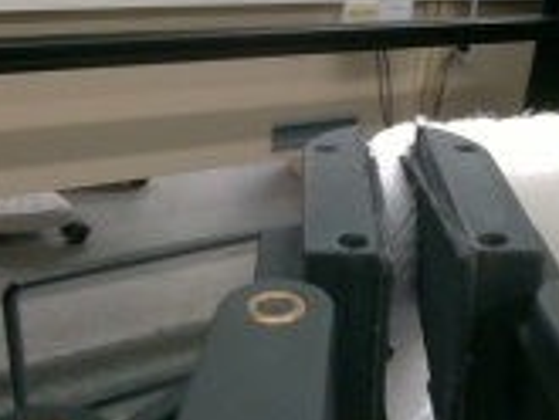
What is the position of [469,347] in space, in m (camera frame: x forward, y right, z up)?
(0.078, 0.020, -0.014)

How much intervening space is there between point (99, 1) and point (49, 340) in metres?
0.701

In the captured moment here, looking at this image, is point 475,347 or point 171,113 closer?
point 475,347

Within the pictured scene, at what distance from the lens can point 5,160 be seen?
1.342 meters

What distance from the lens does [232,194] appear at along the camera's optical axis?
2.135 metres

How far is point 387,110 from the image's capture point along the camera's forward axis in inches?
65.05

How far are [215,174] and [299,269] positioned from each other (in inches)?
85.25

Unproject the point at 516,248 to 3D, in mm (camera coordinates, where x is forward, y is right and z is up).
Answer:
(74, 24, -4)

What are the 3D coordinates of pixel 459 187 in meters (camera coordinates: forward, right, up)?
(0.088, 0.022, 0.003)

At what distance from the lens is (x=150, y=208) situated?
2.030 m

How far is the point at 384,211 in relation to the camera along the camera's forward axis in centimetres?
9.7

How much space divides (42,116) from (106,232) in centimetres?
61.7

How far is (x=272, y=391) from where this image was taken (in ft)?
0.194

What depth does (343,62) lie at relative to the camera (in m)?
1.560

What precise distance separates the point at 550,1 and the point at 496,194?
4.730 ft

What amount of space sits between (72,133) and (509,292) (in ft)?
4.486

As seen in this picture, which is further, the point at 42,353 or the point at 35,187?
the point at 42,353

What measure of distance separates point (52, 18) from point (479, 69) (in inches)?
38.19

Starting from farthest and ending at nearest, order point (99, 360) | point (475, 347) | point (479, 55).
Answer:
point (479, 55), point (99, 360), point (475, 347)

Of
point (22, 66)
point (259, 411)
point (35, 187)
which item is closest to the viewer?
point (259, 411)

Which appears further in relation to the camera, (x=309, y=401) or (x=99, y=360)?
(x=99, y=360)

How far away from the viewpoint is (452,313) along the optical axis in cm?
8.0

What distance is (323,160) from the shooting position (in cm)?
9.7
